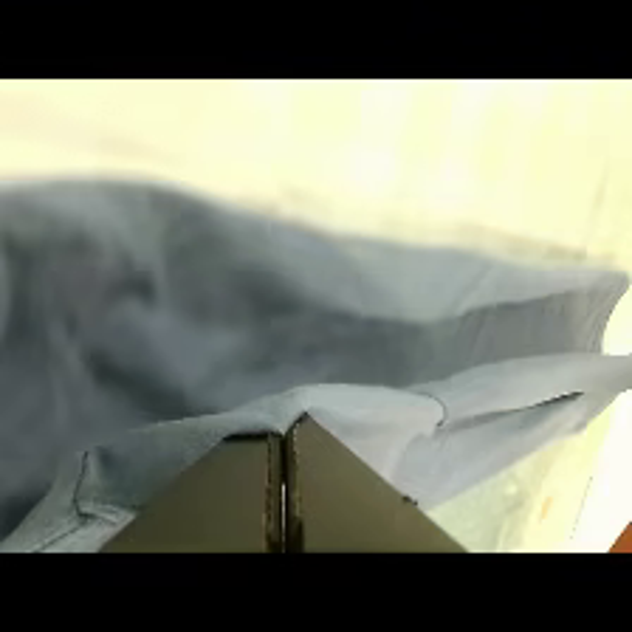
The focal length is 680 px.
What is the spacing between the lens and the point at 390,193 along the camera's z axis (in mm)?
304

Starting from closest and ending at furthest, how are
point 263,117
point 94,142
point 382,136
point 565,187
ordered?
point 94,142 < point 263,117 < point 382,136 < point 565,187

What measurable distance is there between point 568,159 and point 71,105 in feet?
1.179

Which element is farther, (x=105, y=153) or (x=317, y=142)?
(x=317, y=142)

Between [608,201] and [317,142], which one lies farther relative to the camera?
[608,201]

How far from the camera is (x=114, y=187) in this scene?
0.198 meters

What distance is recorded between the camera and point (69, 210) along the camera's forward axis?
18.9 cm

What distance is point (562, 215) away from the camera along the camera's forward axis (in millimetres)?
464

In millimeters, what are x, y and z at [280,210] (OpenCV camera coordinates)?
(-5, -44, 253)

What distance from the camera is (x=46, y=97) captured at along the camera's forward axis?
6.92 inches

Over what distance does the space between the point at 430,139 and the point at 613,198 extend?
0.284 m

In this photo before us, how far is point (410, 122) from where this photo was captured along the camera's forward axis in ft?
0.981

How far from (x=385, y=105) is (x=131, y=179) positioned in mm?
127

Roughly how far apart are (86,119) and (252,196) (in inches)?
2.74

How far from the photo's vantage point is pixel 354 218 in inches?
11.37

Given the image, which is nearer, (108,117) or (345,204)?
(108,117)

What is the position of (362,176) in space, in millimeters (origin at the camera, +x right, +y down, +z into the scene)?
(29, -63, 285)

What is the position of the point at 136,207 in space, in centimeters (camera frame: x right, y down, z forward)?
(-4.8, -3.6, 20.5)

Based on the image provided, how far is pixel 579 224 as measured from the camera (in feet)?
1.613

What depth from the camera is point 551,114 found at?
0.405 meters

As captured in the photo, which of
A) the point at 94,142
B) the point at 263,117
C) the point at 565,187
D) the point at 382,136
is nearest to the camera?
the point at 94,142

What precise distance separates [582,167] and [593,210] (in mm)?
52
